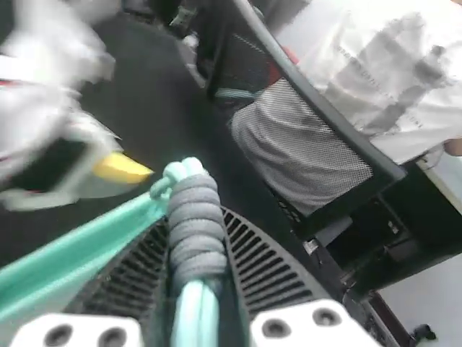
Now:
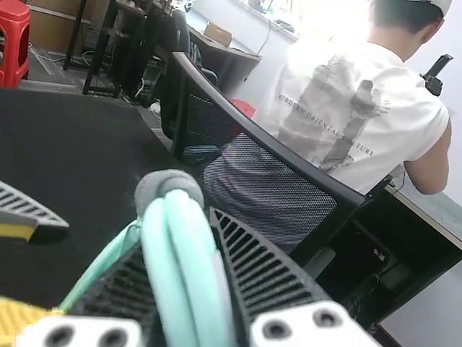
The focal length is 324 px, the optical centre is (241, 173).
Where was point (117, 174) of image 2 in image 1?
[146, 108]
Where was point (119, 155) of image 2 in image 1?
[150, 87]
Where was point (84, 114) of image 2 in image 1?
[119, 37]
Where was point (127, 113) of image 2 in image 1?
[163, 42]
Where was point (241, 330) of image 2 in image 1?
on the gripper
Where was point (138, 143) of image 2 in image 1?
[170, 77]
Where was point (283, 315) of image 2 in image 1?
on the gripper
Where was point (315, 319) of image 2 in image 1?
on the gripper
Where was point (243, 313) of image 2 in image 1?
on the gripper
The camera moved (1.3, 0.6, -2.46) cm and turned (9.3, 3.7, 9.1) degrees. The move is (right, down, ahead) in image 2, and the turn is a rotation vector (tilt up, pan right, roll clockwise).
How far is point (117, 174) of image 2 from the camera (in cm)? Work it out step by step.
Match in image 1: (146, 108)
Lens distortion: small
Corrected for the turn = (146, 108) rotated by (-9.3, -3.7, -9.1) degrees = (119, 178)
Disparity in y = 178 - 174 = 4 px, too small to triangulate
Depth ≈ 50.9 cm
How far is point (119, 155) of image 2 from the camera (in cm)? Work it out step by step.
Match in image 1: (150, 87)
Lens distortion: small
Corrected for the turn = (150, 87) rotated by (-9.3, -3.7, -9.1) degrees = (121, 157)
Disparity in x = 121 - 119 = 2 px, too small to triangulate
Depth ≈ 54.5 cm
